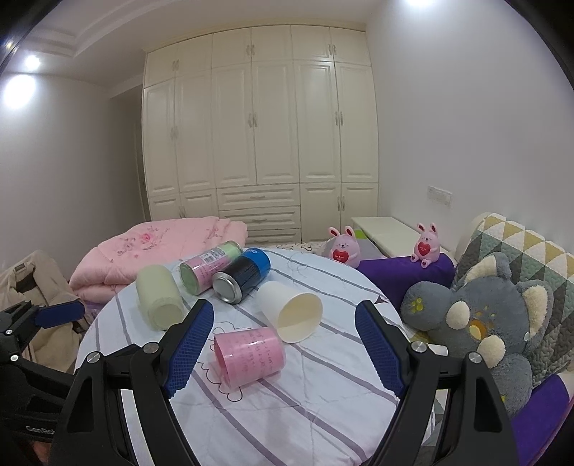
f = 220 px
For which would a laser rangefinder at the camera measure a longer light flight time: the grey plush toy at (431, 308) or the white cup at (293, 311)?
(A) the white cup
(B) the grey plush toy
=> (B)
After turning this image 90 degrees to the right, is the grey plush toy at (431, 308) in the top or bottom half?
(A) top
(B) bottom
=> (B)
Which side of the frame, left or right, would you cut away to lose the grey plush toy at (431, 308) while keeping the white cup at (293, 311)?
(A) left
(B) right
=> (B)
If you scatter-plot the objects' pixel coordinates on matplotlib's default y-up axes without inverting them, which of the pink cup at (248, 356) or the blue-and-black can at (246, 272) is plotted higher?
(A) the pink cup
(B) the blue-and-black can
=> (A)
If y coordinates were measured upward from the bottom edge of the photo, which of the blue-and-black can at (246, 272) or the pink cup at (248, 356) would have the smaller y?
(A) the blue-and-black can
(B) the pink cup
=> (B)
